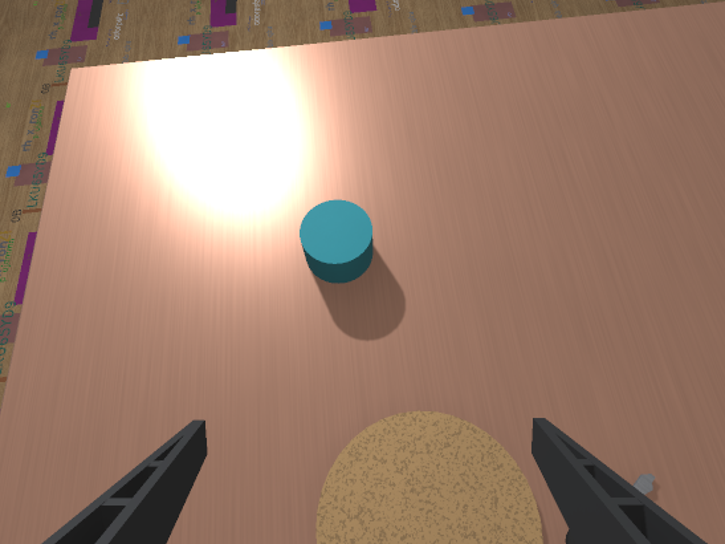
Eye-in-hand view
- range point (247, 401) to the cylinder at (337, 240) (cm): 9.7
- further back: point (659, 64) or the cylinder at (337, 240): point (659, 64)
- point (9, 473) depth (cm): 25.6
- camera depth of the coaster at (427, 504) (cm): 24.2
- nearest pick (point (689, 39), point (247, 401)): point (247, 401)
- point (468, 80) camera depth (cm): 35.6
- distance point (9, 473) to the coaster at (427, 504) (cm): 20.8
